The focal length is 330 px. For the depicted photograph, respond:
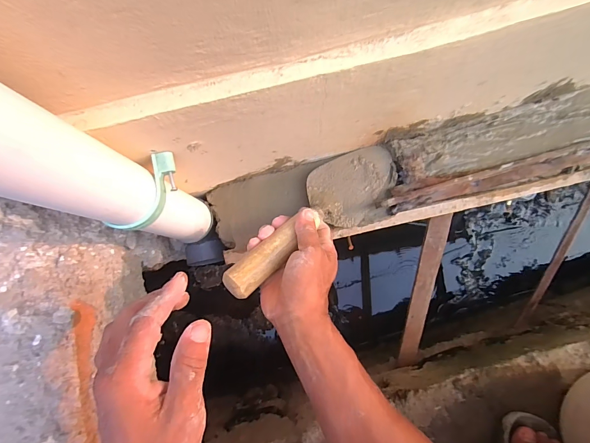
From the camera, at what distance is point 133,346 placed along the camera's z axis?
0.723 feet

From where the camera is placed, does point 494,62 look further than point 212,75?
Yes

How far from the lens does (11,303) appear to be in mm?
315

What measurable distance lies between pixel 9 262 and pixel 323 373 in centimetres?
31.1

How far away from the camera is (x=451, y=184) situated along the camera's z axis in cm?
41.4

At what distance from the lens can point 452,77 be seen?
31.2 centimetres

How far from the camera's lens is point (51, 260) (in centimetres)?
33.9

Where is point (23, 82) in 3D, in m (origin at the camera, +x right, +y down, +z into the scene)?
(-0.174, -0.089, 0.220)

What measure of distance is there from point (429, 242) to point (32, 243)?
0.493 m

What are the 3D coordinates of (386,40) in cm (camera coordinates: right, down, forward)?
(7.3, -14.4, 26.1)

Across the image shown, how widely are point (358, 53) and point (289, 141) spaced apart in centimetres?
13.3

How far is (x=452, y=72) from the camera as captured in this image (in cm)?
30.2

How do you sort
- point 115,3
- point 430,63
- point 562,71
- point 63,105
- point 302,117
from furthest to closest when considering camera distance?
point 562,71 > point 302,117 > point 430,63 > point 63,105 > point 115,3

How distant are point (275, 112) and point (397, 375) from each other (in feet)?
1.582

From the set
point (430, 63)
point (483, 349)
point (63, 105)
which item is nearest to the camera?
point (63, 105)

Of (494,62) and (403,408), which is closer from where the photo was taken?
(494,62)

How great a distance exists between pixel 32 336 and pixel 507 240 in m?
0.942

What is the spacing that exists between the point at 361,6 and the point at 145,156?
0.742ft

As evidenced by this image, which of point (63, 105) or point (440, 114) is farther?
point (440, 114)

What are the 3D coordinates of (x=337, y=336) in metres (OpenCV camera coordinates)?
(0.041, 0.107, 0.308)

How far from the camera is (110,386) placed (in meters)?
0.206

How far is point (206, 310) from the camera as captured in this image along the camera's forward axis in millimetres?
840

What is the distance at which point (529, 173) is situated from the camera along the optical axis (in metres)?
0.431
